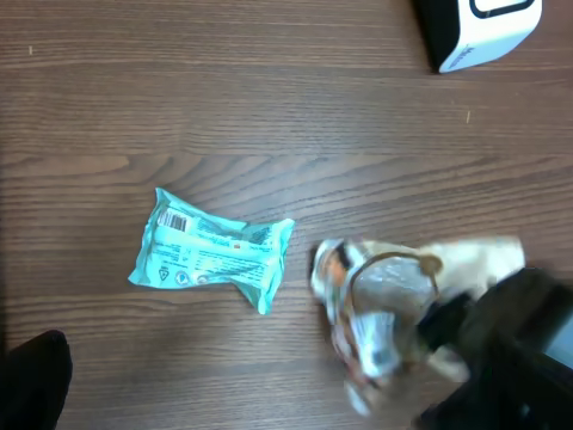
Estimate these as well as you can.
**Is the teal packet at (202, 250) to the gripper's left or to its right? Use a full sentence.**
To center on the teal packet at (202, 250), the arm must translate left.

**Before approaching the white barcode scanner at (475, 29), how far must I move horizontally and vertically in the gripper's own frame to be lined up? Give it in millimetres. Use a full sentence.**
Aligning the claw with the white barcode scanner at (475, 29) in the tool frame takes 186 mm right and 71 mm up.

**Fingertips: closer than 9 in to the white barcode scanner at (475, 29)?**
No

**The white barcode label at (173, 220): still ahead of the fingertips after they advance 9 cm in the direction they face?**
Yes

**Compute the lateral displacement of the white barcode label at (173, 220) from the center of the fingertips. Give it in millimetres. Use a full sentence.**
Compared with the fingertips, the white barcode label at (173, 220) sits off to the side by 80 mm left.

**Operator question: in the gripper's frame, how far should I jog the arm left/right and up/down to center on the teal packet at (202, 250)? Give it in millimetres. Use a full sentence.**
To line the gripper up with the teal packet at (202, 250) in its own frame, it should move 55 mm left and 94 mm down.

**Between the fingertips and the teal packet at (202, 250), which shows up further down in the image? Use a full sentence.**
The fingertips are further down in the image.

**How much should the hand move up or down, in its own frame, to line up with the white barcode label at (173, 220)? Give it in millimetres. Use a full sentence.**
The up/down move of the end effector in its own frame that lines it up with the white barcode label at (173, 220) is 74 mm down.

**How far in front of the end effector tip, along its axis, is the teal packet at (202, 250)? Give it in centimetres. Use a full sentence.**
Along the gripper's pointing direction, the teal packet at (202, 250) lies ahead of the fingertips by 20.5 cm.

